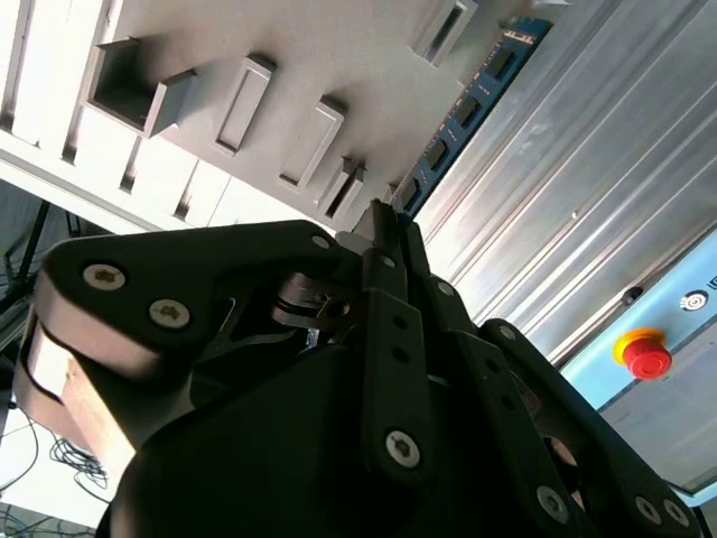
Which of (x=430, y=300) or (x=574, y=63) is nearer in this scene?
(x=430, y=300)

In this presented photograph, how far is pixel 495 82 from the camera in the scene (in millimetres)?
152

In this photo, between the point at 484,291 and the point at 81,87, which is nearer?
the point at 81,87

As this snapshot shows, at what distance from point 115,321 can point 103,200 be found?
289mm

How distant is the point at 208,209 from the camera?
313 mm

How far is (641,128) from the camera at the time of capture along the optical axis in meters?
0.275

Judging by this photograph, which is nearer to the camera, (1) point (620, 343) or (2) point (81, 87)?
(2) point (81, 87)

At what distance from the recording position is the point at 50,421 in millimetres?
87

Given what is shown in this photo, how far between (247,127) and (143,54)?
2.76 inches

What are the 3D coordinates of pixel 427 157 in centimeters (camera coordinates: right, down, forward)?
(2.7, -4.1, 17.0)

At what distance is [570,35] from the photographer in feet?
0.816

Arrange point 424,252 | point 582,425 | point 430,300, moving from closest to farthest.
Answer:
1. point 582,425
2. point 430,300
3. point 424,252

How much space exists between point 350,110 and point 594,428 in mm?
221

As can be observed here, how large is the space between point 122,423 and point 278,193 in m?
0.241

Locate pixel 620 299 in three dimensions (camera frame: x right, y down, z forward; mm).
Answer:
(202, 26, 339)

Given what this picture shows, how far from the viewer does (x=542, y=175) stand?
29.3cm

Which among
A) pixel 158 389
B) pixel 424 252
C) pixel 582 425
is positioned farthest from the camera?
pixel 424 252

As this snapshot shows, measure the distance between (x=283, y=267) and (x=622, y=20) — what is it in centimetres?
25.5

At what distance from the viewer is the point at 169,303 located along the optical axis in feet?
0.255

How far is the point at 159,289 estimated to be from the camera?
3.13 inches

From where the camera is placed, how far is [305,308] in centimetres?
11.5

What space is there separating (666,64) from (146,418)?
316mm

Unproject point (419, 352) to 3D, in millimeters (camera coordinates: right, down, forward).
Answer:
(13, 18, 91)
